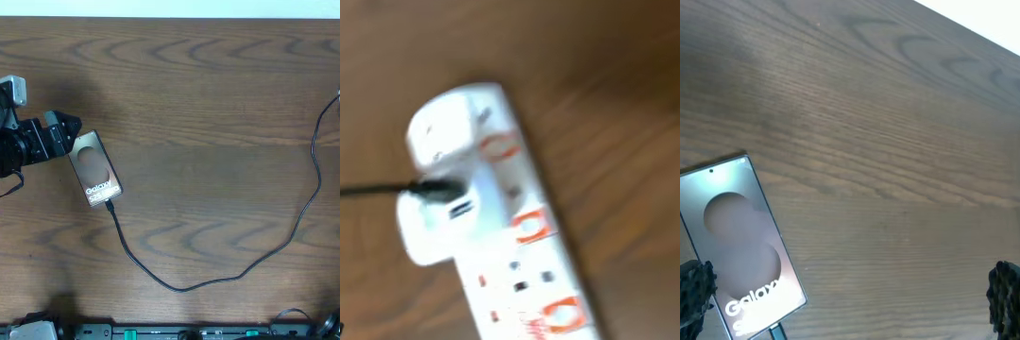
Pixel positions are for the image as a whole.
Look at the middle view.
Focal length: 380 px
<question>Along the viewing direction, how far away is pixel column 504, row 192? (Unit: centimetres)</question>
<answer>Maybe 23.4 cm.</answer>
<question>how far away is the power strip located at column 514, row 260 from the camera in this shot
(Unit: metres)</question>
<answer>The camera is 0.225 m from the power strip located at column 514, row 260.</answer>
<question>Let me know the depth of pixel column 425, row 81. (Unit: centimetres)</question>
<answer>Depth: 29.4 cm.</answer>
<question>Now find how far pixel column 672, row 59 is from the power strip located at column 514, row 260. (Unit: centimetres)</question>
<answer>It comes to 15.6 cm.</answer>
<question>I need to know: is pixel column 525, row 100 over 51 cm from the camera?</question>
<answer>no</answer>
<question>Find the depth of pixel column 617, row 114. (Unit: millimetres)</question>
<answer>Around 242 mm.</answer>
